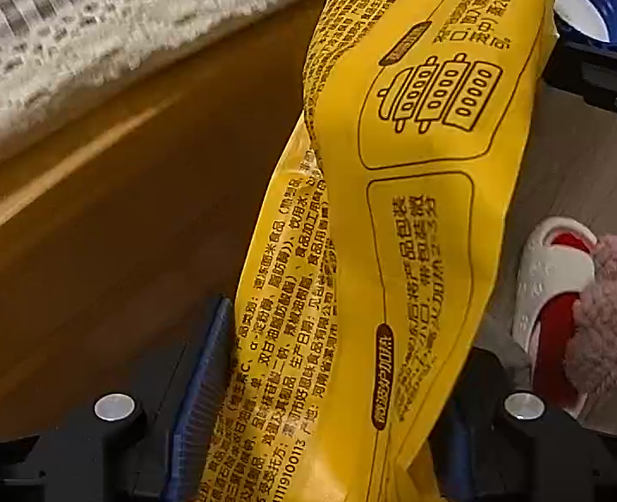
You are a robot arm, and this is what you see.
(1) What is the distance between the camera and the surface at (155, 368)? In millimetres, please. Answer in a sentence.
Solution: The photo places the surface at (155, 368) at a depth of 93 mm.
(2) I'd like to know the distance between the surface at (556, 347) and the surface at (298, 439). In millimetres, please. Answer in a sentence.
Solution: As the crow flies, the surface at (556, 347) to the surface at (298, 439) is 473 mm.
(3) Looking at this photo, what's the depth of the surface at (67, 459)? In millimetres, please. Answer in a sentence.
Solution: The depth of the surface at (67, 459) is 67 mm.
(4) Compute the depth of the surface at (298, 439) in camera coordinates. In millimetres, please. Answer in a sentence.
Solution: The surface at (298, 439) sits 102 mm from the camera.
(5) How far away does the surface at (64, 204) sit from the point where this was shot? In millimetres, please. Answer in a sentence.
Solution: From the lens, the surface at (64, 204) is about 183 mm away.
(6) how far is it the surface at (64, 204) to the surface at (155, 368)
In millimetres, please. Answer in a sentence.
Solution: The real-world distance between the surface at (64, 204) and the surface at (155, 368) is approximately 116 mm.
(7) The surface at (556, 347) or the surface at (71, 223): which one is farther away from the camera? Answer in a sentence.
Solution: In terms of distance to the camera, between the surface at (556, 347) and the surface at (71, 223) the larger belongs to the surface at (556, 347).
